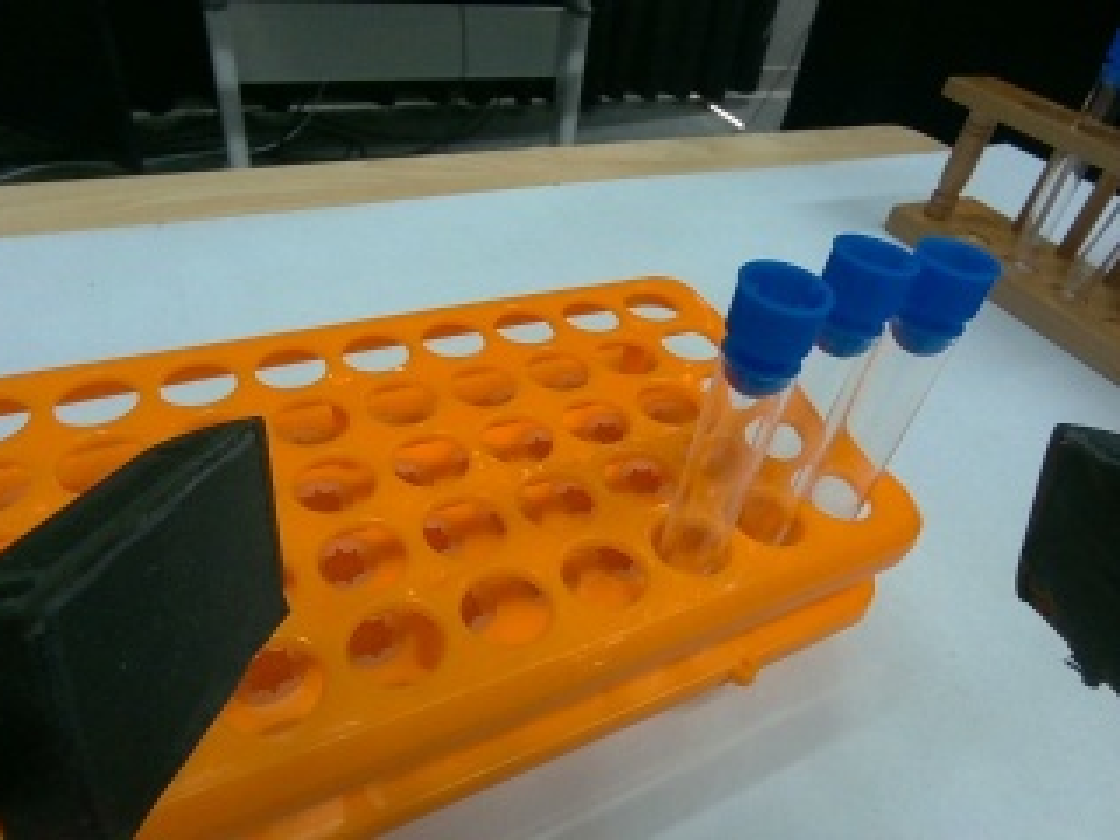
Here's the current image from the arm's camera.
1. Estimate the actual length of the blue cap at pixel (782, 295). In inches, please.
1 inch
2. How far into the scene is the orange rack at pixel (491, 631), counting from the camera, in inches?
6 inches
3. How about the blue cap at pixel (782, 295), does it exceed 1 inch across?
no
